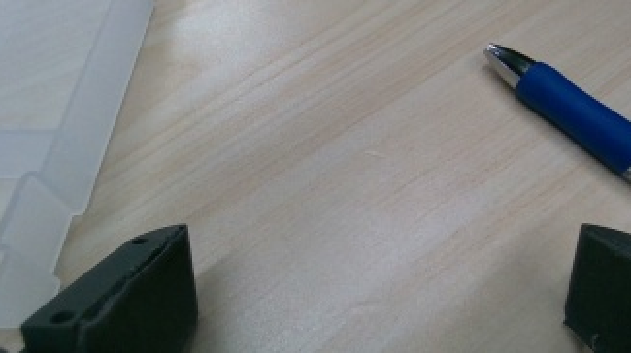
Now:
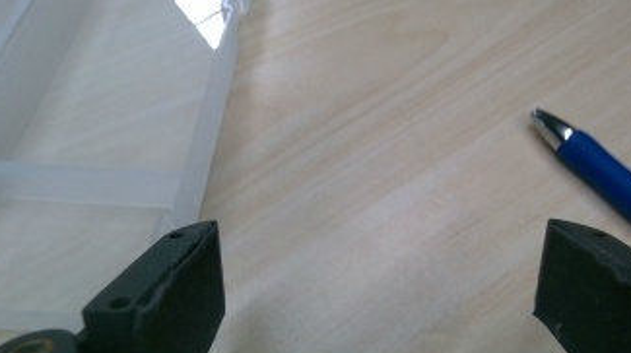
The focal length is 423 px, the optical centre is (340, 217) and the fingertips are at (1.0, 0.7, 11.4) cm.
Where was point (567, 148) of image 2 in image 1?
[528, 84]
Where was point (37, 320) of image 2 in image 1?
out of view
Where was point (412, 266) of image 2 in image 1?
[345, 229]
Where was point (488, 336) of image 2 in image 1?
[435, 305]
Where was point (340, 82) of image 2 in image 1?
[269, 32]
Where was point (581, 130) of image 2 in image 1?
[544, 63]
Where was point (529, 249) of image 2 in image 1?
[484, 202]
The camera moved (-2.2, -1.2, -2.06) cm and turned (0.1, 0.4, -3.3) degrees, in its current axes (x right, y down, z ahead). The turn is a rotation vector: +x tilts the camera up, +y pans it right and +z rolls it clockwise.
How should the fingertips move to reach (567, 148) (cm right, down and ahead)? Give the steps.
Same point in image 1: (528, 84)
Lens distortion: small
Corrected for the turn = (528, 84) rotated by (-0.1, -0.4, 3.3) degrees = (532, 96)
Shift in y = 96 - 148 = -52 px
Pixels from centre = 96 - 217 = -121 px
Depth = (focal length * move down - pixels from centre * move ahead) / shift = (423 * (-1.2) - (-121) * (-2.06)) / (-52) = (-507.6 - 249.26) / (-52) = -756.86 / (-52) = 14.6 cm
Right of the camera = (x - centre x) * depth / focal length = (567 - 340) * 14.6 / 423 = 7.8 cm
Down from the camera = (y - centre y) * depth / focal length = (148 - 217) * 14.6 / 423 = -2.4 cm
Offset = (right, down, depth) - fingertips = (7.8, -2.4, 14.6) - (1.0, 0.7, 11.4) = (6.8, -3.1, 3.2) cm
Is that point where the fingertips would close? no
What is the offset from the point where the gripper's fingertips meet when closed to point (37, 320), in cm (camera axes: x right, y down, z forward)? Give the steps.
Same point in image 1: out of view, so can't triangulate
Estimated depth ~ 11.9 cm
Right of the camera = (x - centre x) * depth / focal length = (37 - 340) * 11.9 / 423 = -8.5 cm
Down from the camera = (y - centre y) * depth / focal length = (320 - 217) * 11.9 / 423 = 2.9 cm
Offset = (right, down, depth) - fingertips = (-8.5, 2.9, 11.9) - (1.0, 0.7, 11.4) = (-9.5, 2.2, 0.5) cm
Is that point where the fingertips would close? no
